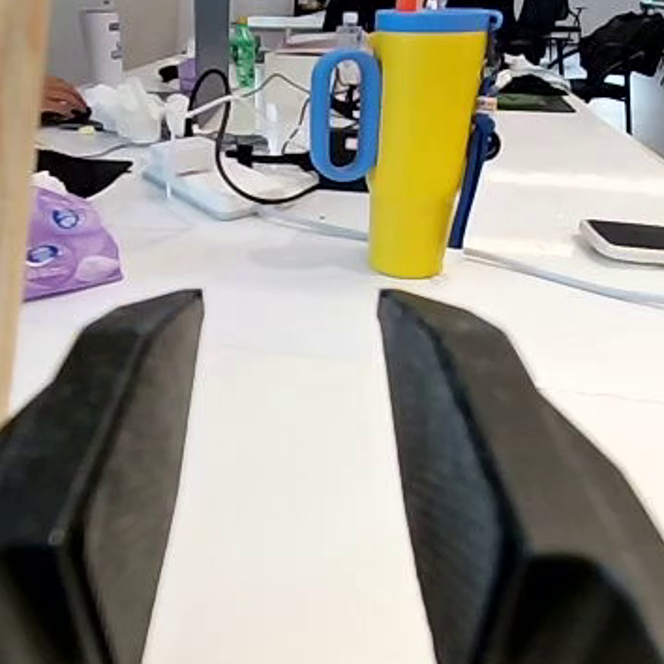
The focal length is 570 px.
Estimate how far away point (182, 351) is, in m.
0.091
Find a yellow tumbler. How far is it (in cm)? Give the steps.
Pixel: (426, 126)
Edges: (313, 113), (466, 149)
Size in the image = sqrt((466 - 313)^2 + (149 - 113)^2) = 157 px
True size ≈ 11.4 cm
Distance from the camera = focal length * true size / size in the image = 570 * 11.4 / 157 = 41.4 cm
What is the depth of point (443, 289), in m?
0.412
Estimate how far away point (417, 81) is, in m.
0.395
